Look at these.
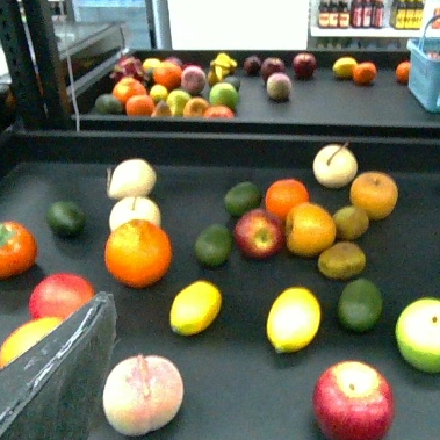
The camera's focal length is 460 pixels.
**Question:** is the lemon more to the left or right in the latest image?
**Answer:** Right

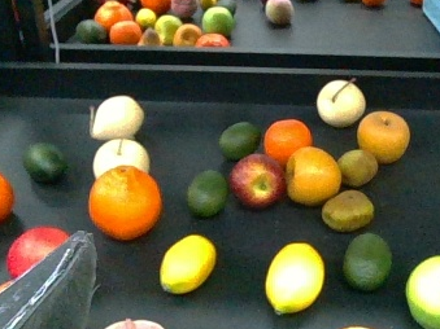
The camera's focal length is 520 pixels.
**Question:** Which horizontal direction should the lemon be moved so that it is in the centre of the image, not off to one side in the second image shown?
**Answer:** Left

